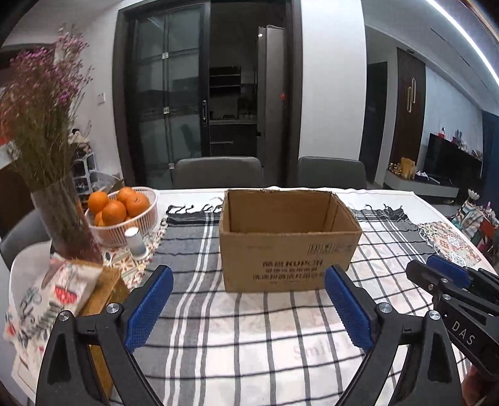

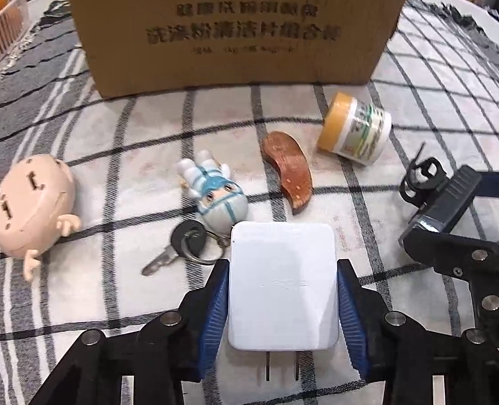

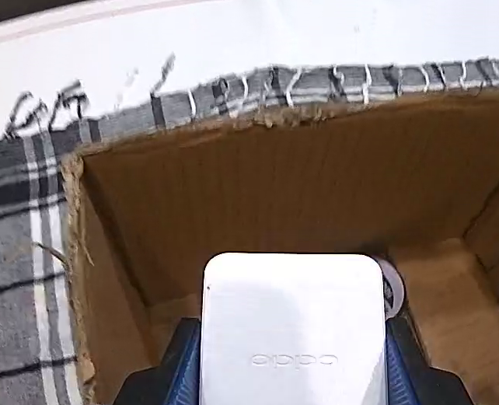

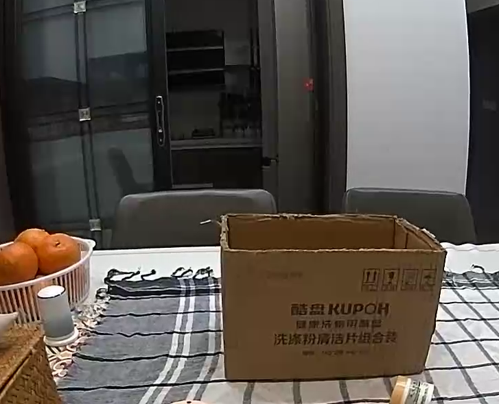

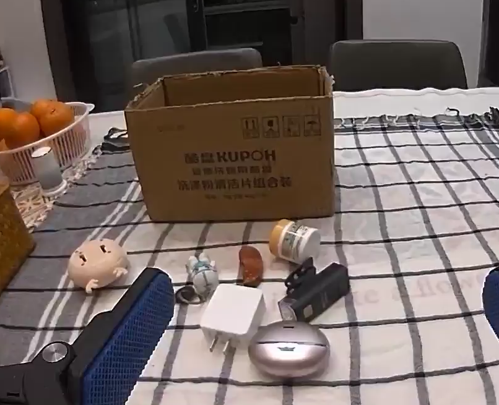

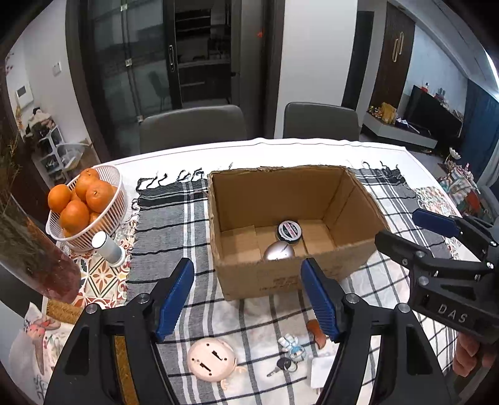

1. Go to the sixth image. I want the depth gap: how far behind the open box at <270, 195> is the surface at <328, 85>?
roughly 87.4 centimetres
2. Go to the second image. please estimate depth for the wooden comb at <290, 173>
roughly 16.7 centimetres
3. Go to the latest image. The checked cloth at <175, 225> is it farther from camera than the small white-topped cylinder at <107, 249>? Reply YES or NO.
YES
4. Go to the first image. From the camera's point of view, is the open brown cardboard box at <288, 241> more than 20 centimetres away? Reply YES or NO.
YES
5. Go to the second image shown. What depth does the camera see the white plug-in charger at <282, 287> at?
roughly 10.4 centimetres
